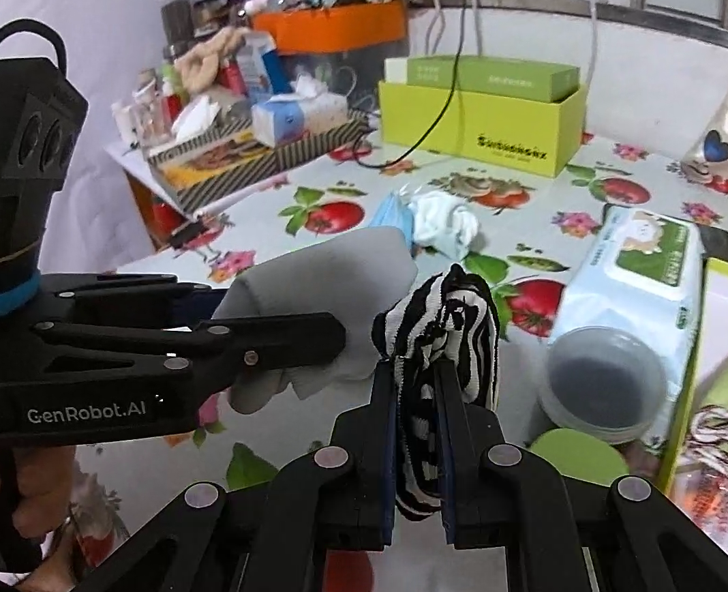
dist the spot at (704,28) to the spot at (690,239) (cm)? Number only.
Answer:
39.0
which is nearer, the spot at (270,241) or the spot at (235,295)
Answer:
spot at (235,295)
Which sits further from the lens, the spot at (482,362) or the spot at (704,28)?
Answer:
spot at (704,28)
